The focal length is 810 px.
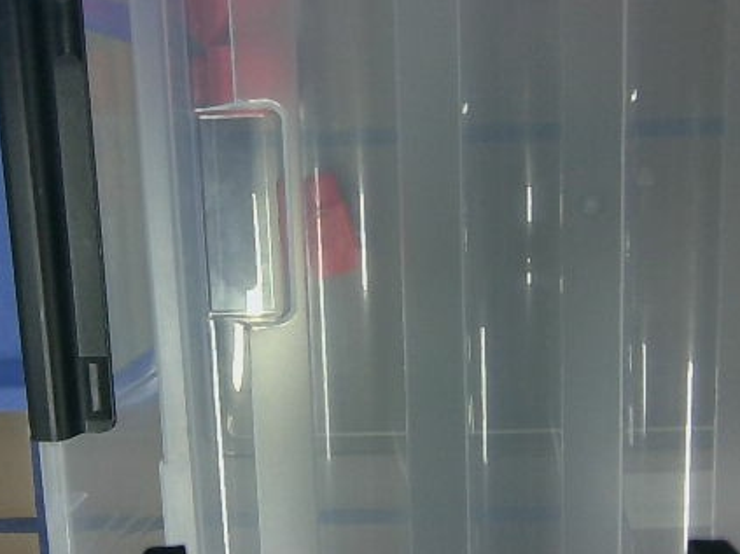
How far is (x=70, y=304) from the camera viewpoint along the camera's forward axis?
314mm

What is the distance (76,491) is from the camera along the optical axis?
338mm

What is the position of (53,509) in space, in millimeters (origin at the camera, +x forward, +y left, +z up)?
(333, 130, -95)

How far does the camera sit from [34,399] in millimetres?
316

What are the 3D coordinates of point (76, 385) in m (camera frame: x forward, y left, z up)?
(0.320, 0.116, -0.043)

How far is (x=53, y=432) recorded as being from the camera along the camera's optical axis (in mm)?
318

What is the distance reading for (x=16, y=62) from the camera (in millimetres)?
296

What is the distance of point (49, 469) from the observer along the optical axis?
1.077 feet

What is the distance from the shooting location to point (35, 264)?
1.007 ft

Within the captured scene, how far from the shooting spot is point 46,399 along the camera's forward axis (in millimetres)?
316

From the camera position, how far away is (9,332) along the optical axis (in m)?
0.49

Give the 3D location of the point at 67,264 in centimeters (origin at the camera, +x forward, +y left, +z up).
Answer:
(31.1, 11.6, 0.5)
